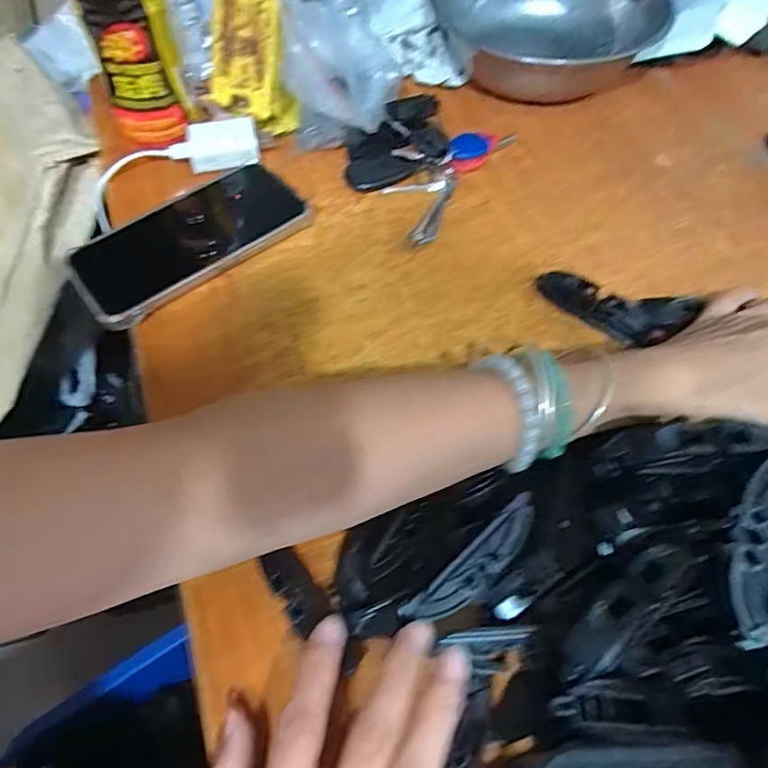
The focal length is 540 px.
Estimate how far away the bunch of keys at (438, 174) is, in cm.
42.8
